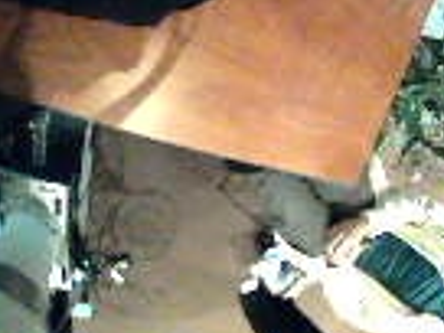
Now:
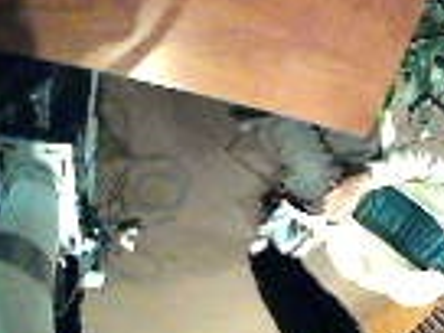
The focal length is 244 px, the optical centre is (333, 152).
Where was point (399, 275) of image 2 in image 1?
[397, 320]
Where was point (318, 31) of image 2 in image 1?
[307, 86]
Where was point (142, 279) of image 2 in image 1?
[130, 312]
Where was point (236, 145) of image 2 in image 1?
[227, 184]
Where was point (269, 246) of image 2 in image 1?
[260, 285]
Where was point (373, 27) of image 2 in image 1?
[362, 81]
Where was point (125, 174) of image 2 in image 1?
[118, 207]
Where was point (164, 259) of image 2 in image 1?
[153, 294]
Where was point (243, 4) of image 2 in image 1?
[235, 62]
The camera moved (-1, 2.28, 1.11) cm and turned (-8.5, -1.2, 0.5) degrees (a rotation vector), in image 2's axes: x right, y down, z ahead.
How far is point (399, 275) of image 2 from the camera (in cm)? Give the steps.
Match in image 1: (397, 320)
Lens distortion: too large to triangulate
Depth ≈ 75.2 cm
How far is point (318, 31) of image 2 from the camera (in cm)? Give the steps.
Match in image 1: (307, 86)
Lens distortion: too large to triangulate
Depth ≈ 31.8 cm
